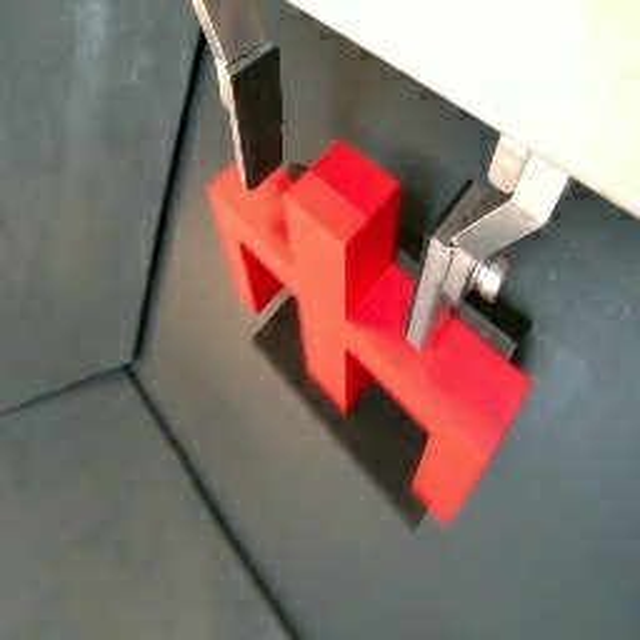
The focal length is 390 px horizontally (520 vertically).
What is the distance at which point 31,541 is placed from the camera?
333 mm

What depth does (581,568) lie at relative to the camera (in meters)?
0.179

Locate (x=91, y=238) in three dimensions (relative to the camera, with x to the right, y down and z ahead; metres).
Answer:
(-0.189, -0.052, 0.329)

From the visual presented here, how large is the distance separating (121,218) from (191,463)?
0.171 m

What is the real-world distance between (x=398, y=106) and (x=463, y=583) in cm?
19.9

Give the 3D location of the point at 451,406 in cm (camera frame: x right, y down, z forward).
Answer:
(4.9, 2.3, 13.8)

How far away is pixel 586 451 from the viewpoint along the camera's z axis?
0.173 meters

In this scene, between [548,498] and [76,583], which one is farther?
[76,583]

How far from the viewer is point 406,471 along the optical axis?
0.642 ft

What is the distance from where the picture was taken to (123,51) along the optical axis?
0.924ft

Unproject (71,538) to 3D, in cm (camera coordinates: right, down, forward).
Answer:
(-20.7, 14.1, 33.1)

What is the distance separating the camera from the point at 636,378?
161mm

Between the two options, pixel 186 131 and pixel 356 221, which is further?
pixel 186 131

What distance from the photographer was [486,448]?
0.130m

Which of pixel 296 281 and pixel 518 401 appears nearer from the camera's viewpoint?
pixel 518 401

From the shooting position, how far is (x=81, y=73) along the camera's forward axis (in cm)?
28.5

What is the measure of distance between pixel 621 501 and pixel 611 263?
0.077m

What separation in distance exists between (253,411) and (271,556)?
8.6 cm

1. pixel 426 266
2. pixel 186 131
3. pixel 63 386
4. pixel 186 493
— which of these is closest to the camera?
pixel 426 266

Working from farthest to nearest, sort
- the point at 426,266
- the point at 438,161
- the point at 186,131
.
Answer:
the point at 186,131
the point at 438,161
the point at 426,266

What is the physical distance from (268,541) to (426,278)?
238 mm

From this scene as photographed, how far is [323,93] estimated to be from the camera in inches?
9.26

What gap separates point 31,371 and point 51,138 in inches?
6.86
